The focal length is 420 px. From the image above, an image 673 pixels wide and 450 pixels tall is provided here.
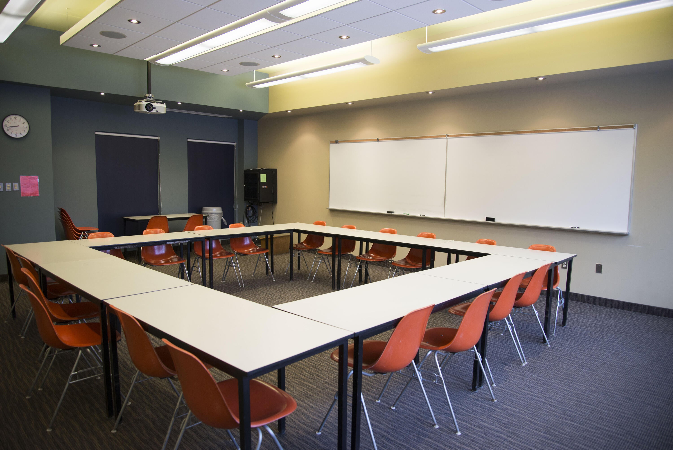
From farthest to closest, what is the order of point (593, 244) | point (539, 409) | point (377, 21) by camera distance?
point (593, 244) → point (377, 21) → point (539, 409)

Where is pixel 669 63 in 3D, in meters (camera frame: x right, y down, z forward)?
(3.53, -1.70, 4.48)

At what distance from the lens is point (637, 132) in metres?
4.93

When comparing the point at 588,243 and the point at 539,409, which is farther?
the point at 588,243

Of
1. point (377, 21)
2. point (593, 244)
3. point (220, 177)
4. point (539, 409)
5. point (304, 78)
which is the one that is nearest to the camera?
point (539, 409)

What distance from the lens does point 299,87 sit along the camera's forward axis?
796 centimetres

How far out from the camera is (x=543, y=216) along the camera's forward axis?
565 centimetres

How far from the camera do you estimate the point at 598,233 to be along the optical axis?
5.27 m

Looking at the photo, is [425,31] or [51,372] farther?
[425,31]

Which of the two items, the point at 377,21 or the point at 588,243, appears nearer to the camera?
the point at 377,21

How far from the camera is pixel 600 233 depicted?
207 inches

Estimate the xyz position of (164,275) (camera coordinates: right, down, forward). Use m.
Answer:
(-1.35, 0.39, 3.31)

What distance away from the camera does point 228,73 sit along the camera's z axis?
6719mm

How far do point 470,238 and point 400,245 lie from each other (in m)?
1.75

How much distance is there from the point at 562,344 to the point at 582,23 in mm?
3205

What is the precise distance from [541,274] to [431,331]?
1.25 metres

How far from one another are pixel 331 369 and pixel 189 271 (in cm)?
312

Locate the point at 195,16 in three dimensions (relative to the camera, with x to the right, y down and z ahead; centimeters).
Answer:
(-144, -213, 433)

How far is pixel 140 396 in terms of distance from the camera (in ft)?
9.61

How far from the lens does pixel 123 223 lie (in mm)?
8047

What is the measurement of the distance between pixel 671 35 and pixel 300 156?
20.2 ft

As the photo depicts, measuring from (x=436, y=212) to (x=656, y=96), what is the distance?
10.1 ft

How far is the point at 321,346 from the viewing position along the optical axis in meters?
1.88
